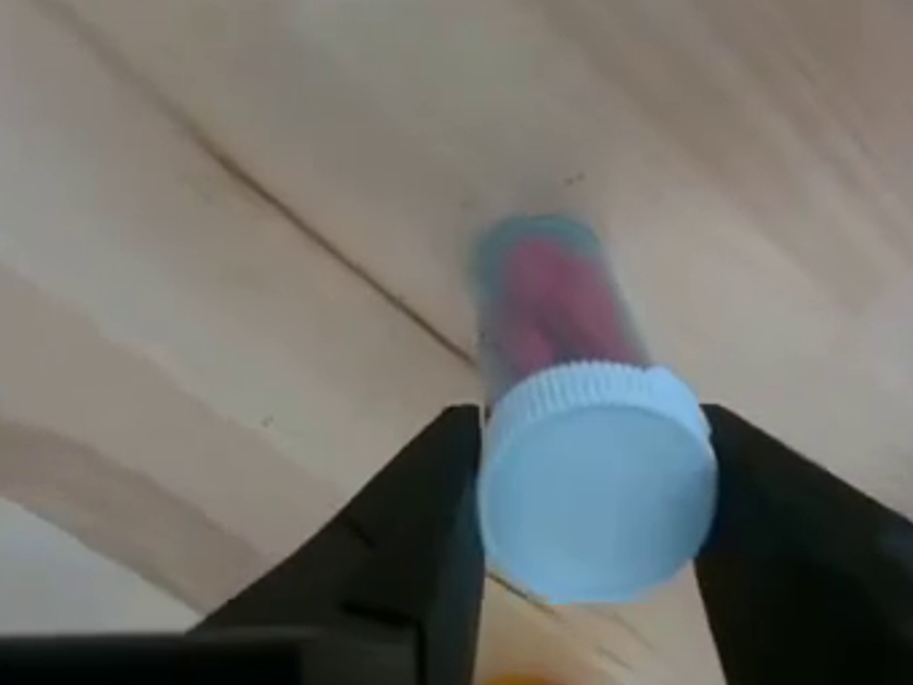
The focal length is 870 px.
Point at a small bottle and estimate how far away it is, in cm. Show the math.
Pixel: (595, 496)
Endpoints: (490, 411), (696, 408)
Size in the image = sqrt((696 - 490)^2 + (411 - 408)^2) = 206 px
Physical size: about 2.2 cm
Distance from the camera = focal length * physical size / size in the image = 870 * 2.2 / 206 = 9.3 cm
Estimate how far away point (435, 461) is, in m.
0.088
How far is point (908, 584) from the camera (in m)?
0.064
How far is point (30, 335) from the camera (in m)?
0.152
